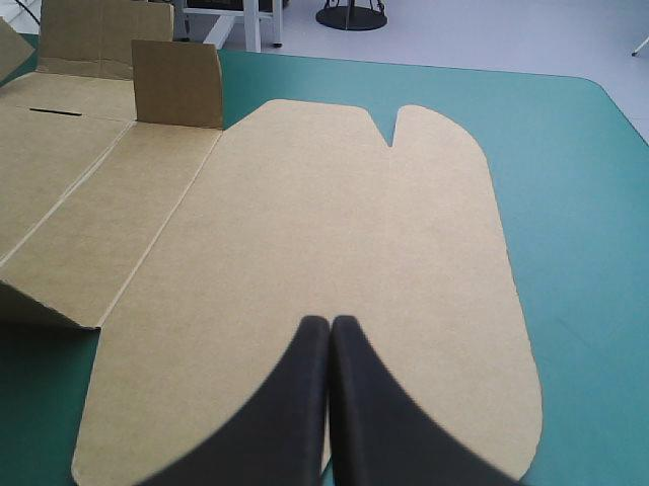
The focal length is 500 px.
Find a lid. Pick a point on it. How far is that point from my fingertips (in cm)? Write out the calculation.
Where the fingertips would meet: pixel (328, 350), depth ≈ 12.2 cm
Lid: pixel (335, 203), depth ≈ 44.9 cm
Ahead = object depth − fingertip depth = 44.9 − 12.2 = 32.7 cm
Right of the fingertips ≈ 0.9 cm
Down from the fingertips ≈ -4.7 cm
Straight-line distance = √(ahead² + right² + down²) = √(32.7² + 0.9² + (-4.7)²) = 33.0 cm
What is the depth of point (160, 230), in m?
0.40
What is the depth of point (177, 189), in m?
0.45
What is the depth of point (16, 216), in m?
0.41
